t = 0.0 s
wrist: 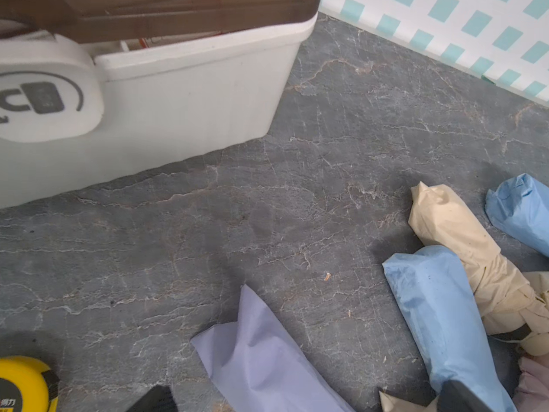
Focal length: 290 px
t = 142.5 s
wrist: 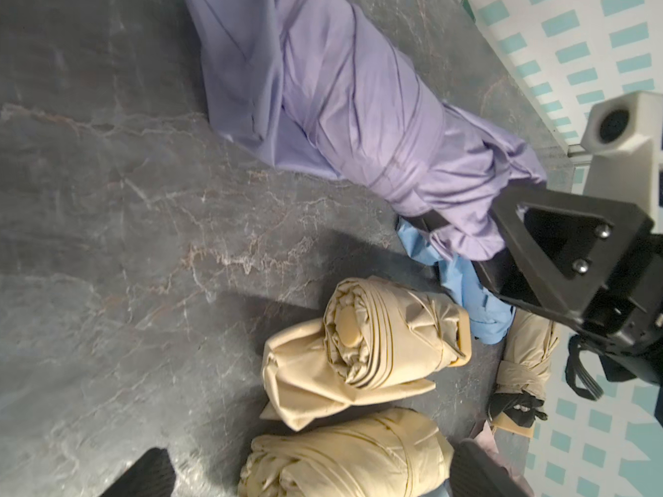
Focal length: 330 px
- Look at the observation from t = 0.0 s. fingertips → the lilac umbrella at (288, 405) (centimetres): 10.9
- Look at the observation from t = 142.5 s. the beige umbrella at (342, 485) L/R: right
